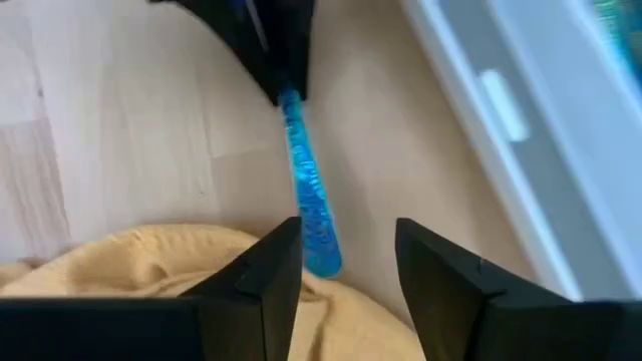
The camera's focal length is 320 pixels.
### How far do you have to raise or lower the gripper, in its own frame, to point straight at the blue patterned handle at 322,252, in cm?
Down: 3.7 centimeters.

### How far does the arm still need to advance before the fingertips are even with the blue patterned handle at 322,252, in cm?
~4.7 centimeters.

